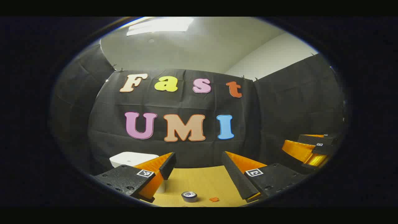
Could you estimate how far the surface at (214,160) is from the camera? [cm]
about 79 cm

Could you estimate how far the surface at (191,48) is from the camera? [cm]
about 160 cm

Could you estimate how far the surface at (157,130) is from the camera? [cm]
about 76 cm

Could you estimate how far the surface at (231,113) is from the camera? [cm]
about 90 cm

